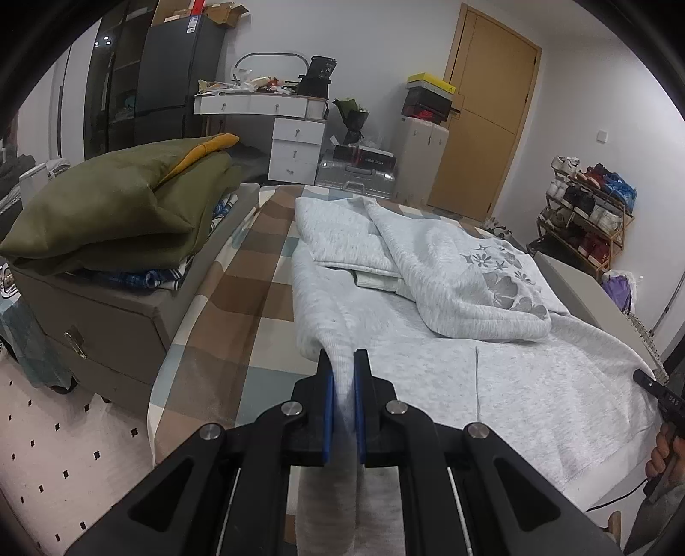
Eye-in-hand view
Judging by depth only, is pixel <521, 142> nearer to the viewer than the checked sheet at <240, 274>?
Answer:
no
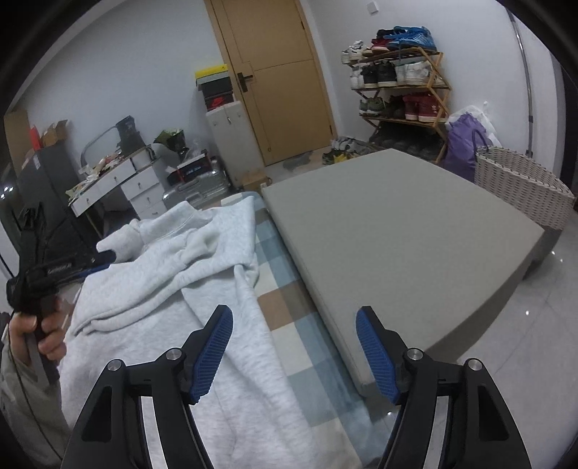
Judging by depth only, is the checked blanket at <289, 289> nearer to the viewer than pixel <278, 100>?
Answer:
yes
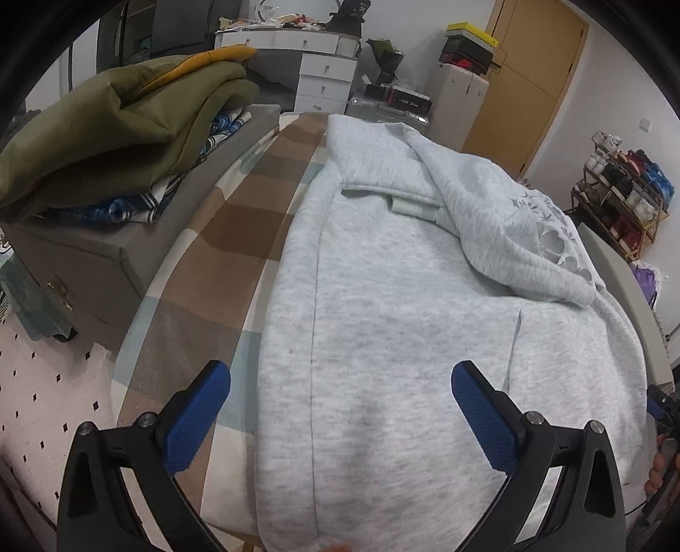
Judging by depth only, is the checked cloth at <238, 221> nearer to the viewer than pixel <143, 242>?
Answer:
no
